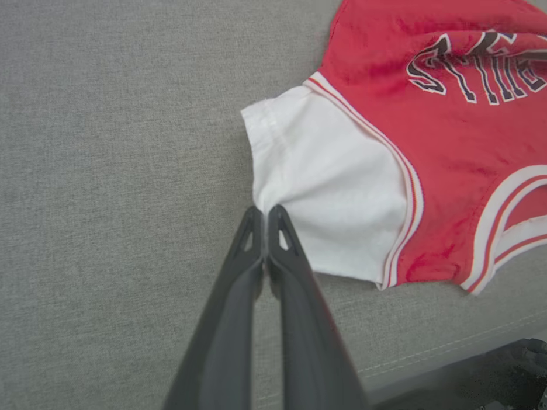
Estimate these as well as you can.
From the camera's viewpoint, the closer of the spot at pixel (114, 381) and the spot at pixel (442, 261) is the spot at pixel (114, 381).
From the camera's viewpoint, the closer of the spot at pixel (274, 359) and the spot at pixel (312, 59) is the spot at pixel (274, 359).
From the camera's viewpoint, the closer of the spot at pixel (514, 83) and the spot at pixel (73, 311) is the spot at pixel (73, 311).
